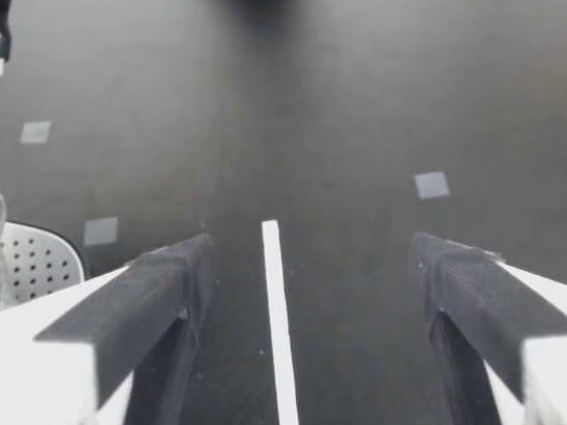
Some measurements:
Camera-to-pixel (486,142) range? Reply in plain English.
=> Roughly 422 millimetres.
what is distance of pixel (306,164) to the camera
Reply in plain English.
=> Roughly 427 millimetres from the viewpoint.
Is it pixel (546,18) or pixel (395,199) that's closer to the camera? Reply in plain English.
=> It looks like pixel (395,199) is nearer.
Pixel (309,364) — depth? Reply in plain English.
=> Roughly 354 millimetres from the viewpoint.
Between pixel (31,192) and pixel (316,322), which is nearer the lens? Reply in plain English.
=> Pixel (316,322), it seems.
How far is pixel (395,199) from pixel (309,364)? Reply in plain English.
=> Roughly 116 millimetres.
